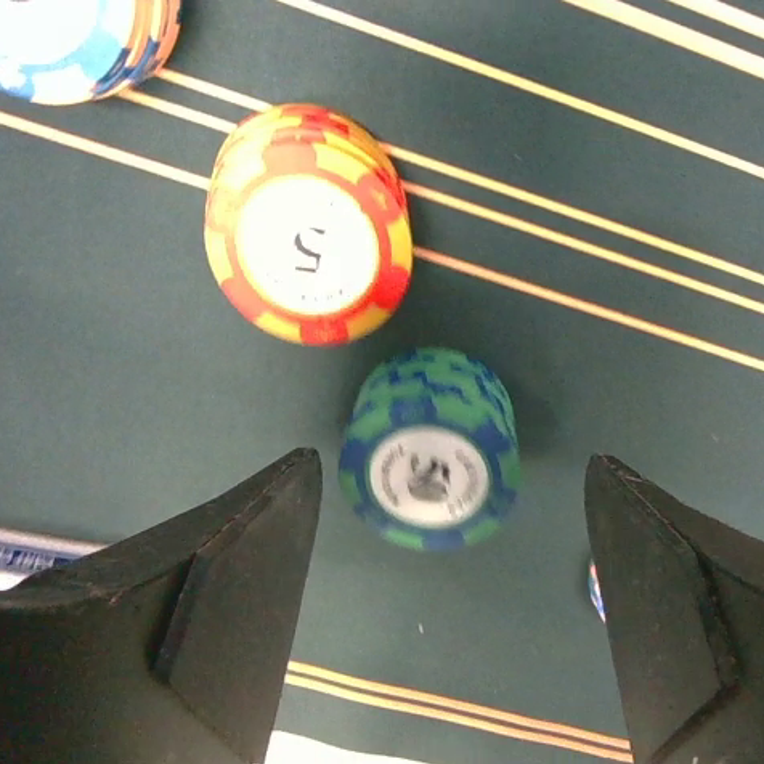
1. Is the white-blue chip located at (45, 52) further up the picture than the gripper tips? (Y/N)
Y
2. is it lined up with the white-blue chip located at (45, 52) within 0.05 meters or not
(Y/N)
N
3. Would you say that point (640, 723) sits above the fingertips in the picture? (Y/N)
N
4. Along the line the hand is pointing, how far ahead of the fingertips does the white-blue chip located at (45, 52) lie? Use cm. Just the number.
2.8
